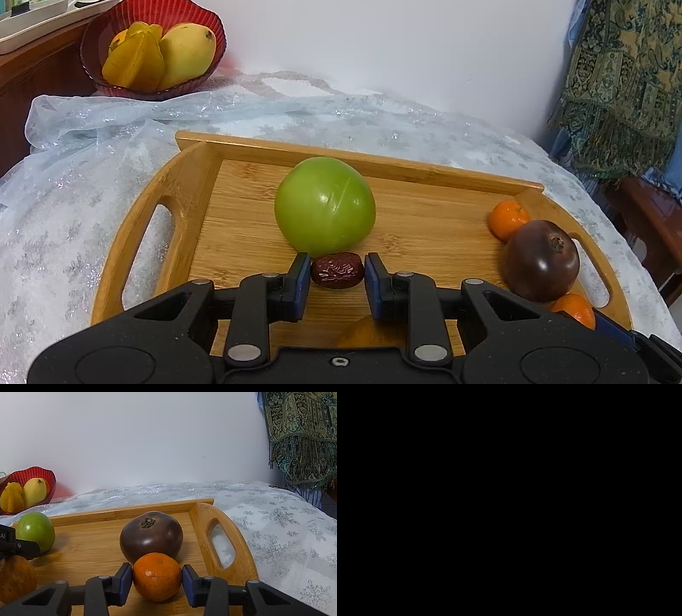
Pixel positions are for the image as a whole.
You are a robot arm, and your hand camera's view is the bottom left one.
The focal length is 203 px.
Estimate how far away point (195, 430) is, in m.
0.59
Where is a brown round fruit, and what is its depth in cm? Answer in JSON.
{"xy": [14, 579], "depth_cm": 14.5}
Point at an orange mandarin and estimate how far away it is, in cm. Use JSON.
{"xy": [156, 577], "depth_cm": 13.0}
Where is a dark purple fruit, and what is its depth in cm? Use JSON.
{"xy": [151, 533], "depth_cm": 19.3}
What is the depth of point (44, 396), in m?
0.53
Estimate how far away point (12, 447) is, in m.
0.60
